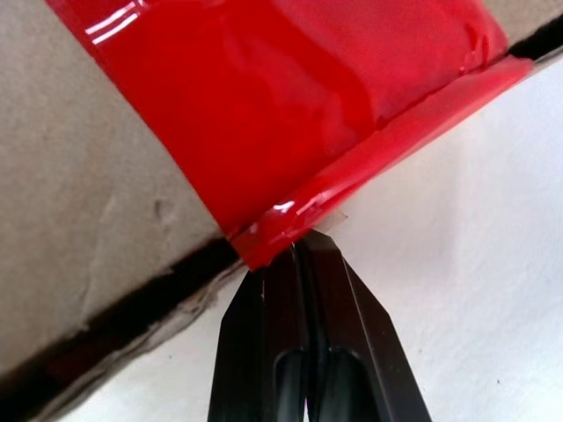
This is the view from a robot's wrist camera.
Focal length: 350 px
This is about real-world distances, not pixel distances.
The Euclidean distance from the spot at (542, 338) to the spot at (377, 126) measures 9.2cm.
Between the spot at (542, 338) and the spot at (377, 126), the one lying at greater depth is the spot at (542, 338).
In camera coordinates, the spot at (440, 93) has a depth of 8.2cm.
